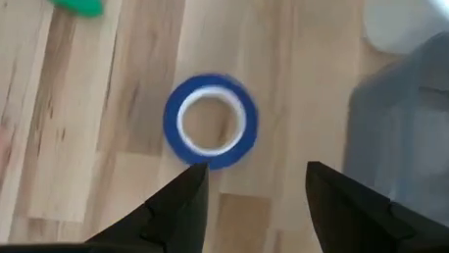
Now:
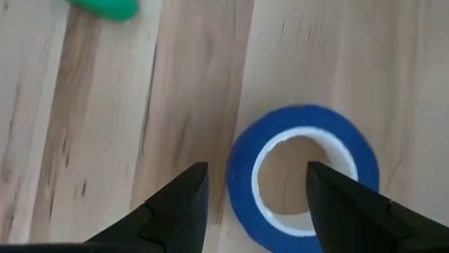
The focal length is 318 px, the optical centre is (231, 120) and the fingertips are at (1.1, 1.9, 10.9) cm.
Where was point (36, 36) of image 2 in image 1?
[28, 27]
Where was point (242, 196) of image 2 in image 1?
[171, 130]
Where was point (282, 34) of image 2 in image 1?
[203, 30]
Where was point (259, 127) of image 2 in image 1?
[183, 87]
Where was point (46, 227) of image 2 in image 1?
[35, 162]
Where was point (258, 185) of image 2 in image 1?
[181, 123]
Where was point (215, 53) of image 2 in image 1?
[157, 42]
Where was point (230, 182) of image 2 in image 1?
[165, 123]
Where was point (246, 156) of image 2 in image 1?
[174, 104]
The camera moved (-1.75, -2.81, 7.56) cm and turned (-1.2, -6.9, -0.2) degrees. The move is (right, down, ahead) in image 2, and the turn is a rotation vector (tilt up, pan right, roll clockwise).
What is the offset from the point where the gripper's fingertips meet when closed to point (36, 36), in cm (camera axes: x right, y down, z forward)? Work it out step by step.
In image 1: (28, 27)
Lens distortion: small
Without the rotation = (28, 27) rotated by (1.2, 6.9, 0.2) degrees = (78, 25)
Disparity in x = 78 - 36 = 42 px
Pixels from centre = 78 - 231 = -153 px
Depth = (focal length * move right - pixels from centre * move ahead) / disparity = (318 * (-1.75) - (-153) * 7.56) / 42 = (-556.5 - (-1156.68)) / 42 = 600.18 / 42 = 14.3 cm
Right of the camera = (x - centre x) * depth / focal length = (36 - 231) * 14.3 / 318 = -8.8 cm
Down from the camera = (y - centre y) * depth / focal length = (36 - 120) * 14.3 / 318 = -3.8 cm
From the fingertips = (right, down, depth) - fingertips = (-8.8, -3.8, 14.3) - (1.1, 1.9, 10.9) = (-9.9, -5.7, 3.4) cm
If I closed now, would that point be between the fingertips? no
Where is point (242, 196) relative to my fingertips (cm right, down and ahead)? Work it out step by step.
In image 1: (171, 130)
Lens distortion: small
Without the rotation = (171, 130) rotated by (1.2, 6.9, 0.2) degrees = (210, 123)
Disparity in y = 123 - 196 = -73 px
Pixels from centre = 123 - 120 = 3 px
Depth = (focal length * move down - pixels from centre * move ahead) / disparity = (318 * (-2.81) - 3 * 7.56) / (-73) = (-893.58 - 22.68) / (-73) = -916.26 / (-73) = 12.6 cm
Right of the camera = (x - centre x) * depth / focal length = (242 - 231) * 12.6 / 318 = 0.4 cm
Down from the camera = (y - centre y) * depth / focal length = (196 - 120) * 12.6 / 318 = 3.0 cm
From the fingertips = (right, down, depth) - fingertips = (0.4, 3.0, 12.6) - (1.1, 1.9, 10.9) = (-0.7, 1.1, 1.7) cm
If I closed now, would that point be between the fingertips? maybe
